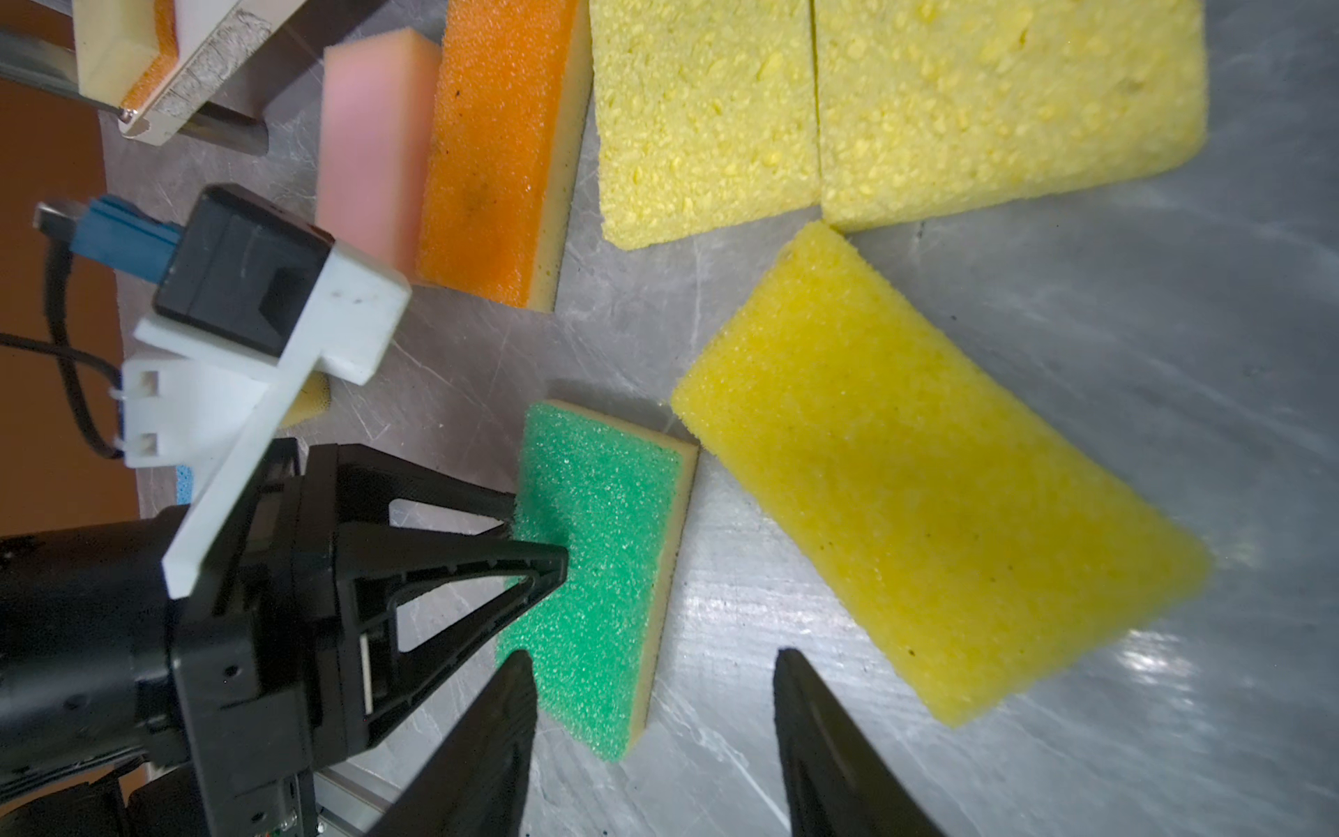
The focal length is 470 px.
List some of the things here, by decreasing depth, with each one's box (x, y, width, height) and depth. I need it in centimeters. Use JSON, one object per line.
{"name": "pink sponge", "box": [315, 29, 126, 248], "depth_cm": 20.9}
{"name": "orange sponge", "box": [418, 0, 173, 310], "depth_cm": 18.1}
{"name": "green sponge", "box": [497, 402, 200, 359], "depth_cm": 17.1}
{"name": "yellow sponge", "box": [591, 0, 228, 249], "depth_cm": 14.9}
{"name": "yellow sponge", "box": [815, 0, 393, 231], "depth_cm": 11.9}
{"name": "yellow sponge", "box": [672, 224, 539, 500], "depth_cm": 11.4}

